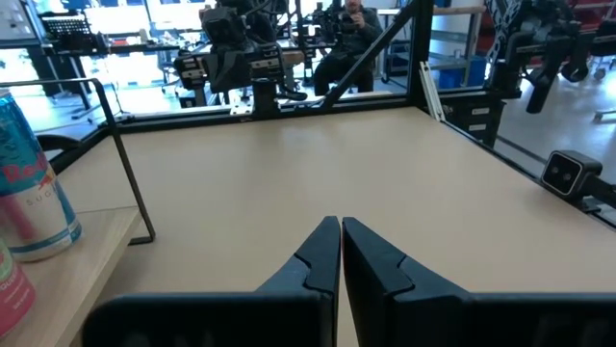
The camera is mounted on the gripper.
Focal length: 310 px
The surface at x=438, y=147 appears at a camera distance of 0.566 metres.
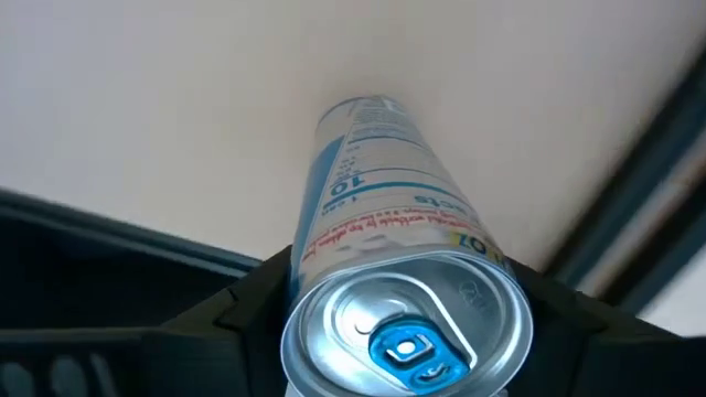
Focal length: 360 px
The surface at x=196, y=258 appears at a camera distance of 0.214 metres.
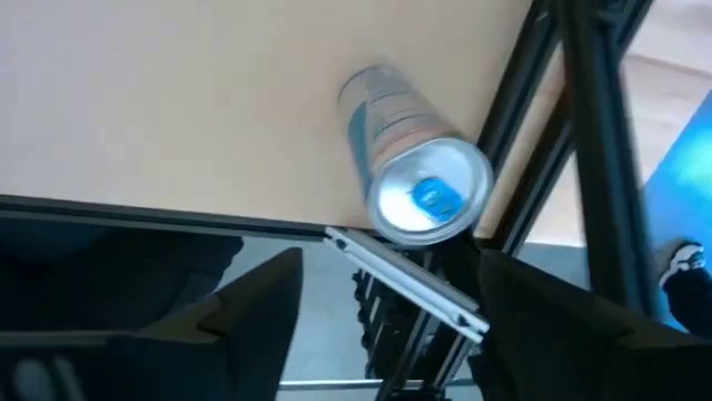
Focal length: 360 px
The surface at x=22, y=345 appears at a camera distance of 0.033 metres.
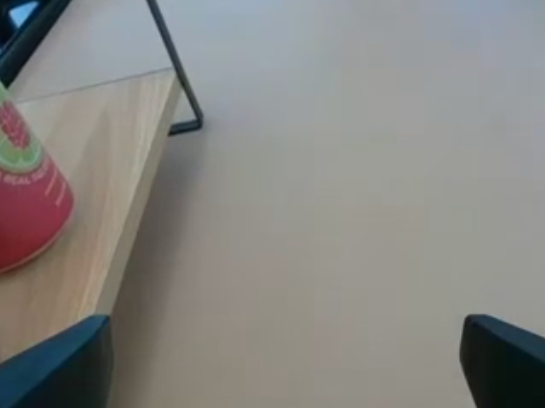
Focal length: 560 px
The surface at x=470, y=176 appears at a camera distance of 0.295 metres.
